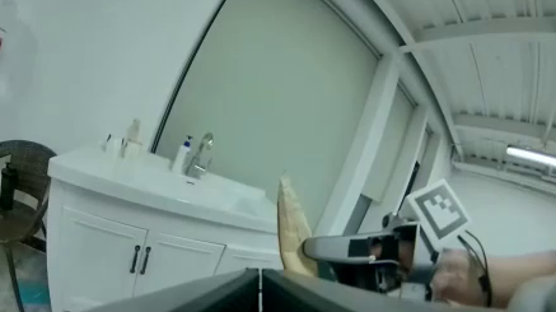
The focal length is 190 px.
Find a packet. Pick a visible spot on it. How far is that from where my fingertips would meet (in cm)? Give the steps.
Where the fingertips would meet: pixel (276, 263), depth ~ 11.0 cm
Packet: pixel (294, 227), depth ~ 23.1 cm
Forward = object depth - fingertip depth = 23.1 - 11.0 = 12.1 cm
Right of the fingertips ~ 3.0 cm
Down from the fingertips ~ 1.1 cm
Total distance = sqrt(forward**2 + right**2 + down**2) = sqrt(12.1**2 + 3.0**2 + 1.1**2) = 12.5 cm
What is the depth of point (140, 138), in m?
0.874
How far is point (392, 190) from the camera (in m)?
2.239
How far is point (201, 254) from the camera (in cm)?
67.2
